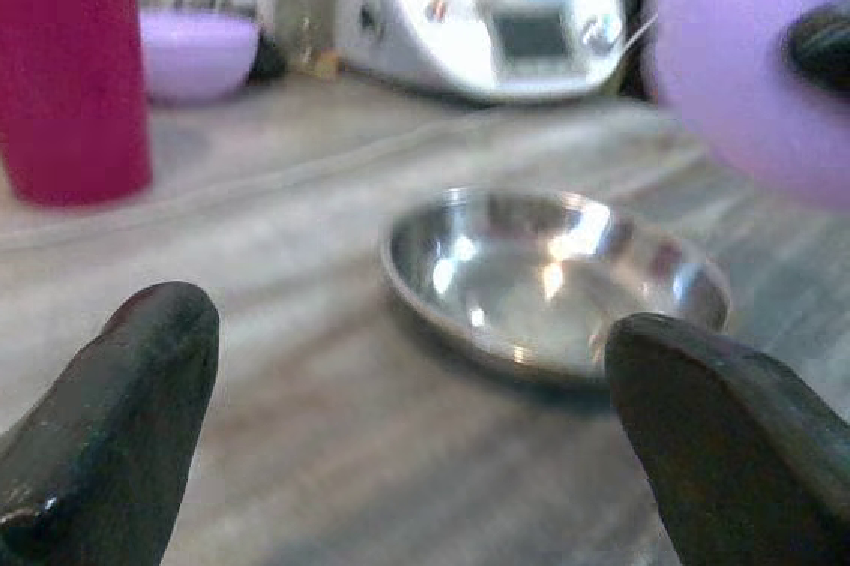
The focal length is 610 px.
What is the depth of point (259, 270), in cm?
30.9
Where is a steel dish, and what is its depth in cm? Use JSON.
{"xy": [550, 279], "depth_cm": 30.2}
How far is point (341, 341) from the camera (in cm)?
26.3
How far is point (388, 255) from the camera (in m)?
0.266
